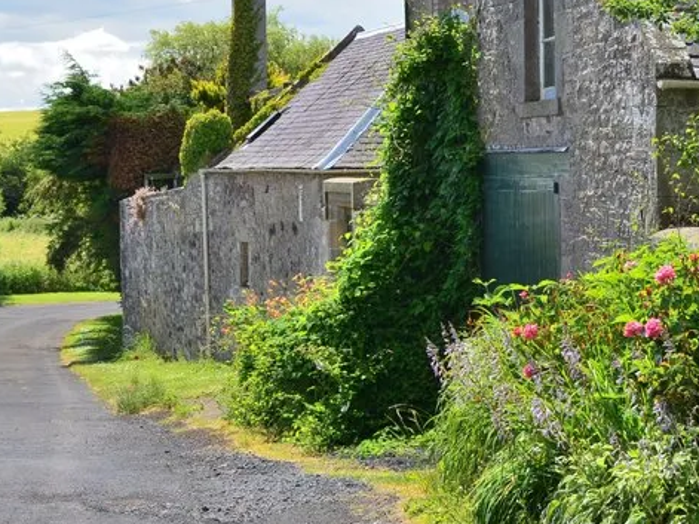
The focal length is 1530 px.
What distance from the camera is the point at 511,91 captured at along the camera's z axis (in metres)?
15.5

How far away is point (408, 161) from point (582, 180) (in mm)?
2973

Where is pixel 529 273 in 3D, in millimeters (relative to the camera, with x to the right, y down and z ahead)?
(1780, 122, 15165)

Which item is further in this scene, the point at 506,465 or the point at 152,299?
the point at 152,299

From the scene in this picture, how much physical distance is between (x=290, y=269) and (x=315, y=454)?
9.63 m

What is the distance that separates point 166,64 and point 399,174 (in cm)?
3614

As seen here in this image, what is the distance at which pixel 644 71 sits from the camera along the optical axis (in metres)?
12.5

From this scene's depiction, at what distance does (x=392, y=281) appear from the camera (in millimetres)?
15998

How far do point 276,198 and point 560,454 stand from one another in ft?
54.5

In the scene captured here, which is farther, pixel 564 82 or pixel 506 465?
pixel 564 82

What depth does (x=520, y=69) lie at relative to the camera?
50.0ft

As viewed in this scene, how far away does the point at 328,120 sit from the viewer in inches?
1039

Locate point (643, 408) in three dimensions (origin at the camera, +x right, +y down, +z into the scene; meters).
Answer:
(1.66, 0.83, 8.63)

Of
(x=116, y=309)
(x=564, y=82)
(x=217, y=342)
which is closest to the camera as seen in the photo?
(x=564, y=82)

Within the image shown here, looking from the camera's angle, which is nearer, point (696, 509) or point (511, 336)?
point (696, 509)

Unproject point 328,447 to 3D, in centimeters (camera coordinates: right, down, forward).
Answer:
(-20, 183, 1543)

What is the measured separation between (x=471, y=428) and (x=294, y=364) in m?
5.82

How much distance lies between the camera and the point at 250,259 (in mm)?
27306

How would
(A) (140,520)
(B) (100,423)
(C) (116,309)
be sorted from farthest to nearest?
(C) (116,309) → (B) (100,423) → (A) (140,520)

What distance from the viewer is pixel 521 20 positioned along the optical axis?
15.2m

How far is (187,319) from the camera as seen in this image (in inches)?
1261

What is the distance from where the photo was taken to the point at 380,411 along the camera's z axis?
51.9 ft

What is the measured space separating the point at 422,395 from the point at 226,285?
13287 millimetres
